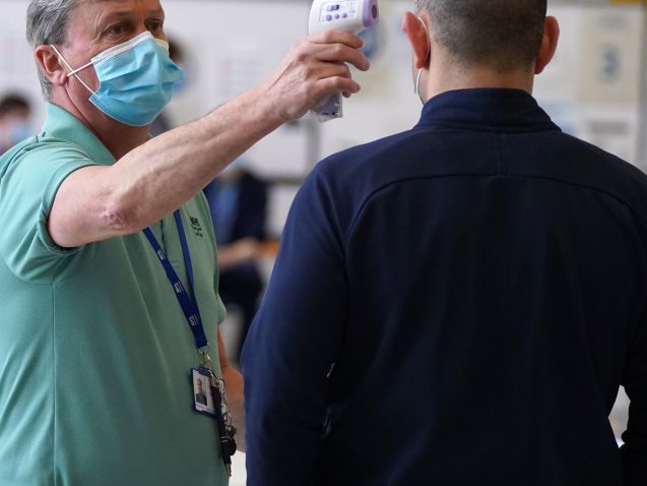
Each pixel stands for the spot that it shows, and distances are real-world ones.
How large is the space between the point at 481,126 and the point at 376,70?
10.2 m

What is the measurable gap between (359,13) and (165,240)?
33.9 inches

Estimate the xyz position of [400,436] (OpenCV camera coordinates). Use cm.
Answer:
(8, 21, 275)

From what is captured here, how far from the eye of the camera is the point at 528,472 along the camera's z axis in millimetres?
2749

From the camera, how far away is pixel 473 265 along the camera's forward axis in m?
2.71

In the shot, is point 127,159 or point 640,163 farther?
point 640,163

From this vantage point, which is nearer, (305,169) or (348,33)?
(348,33)

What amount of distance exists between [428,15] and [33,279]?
0.69 meters

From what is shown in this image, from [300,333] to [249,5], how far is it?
14278 millimetres

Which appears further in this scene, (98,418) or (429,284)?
(98,418)

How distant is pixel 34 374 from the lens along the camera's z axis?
11.0 feet

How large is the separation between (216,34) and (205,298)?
13.3 m

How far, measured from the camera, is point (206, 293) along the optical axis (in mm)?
3752

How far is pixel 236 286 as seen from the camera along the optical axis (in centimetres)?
1436

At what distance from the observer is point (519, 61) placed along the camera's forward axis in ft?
9.26

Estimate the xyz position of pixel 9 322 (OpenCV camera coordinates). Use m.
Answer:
(-0.41, 0.10, 3.37)

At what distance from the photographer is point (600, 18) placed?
13.7m

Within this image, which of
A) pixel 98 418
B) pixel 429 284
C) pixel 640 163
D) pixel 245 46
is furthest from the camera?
pixel 245 46

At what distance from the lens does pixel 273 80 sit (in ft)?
9.16

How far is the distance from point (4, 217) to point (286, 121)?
0.53 meters

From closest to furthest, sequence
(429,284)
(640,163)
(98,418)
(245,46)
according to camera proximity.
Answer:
(429,284), (98,418), (640,163), (245,46)

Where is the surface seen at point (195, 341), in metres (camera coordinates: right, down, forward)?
(-0.18, 0.14, 3.66)

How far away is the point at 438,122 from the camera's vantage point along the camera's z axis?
9.14 feet
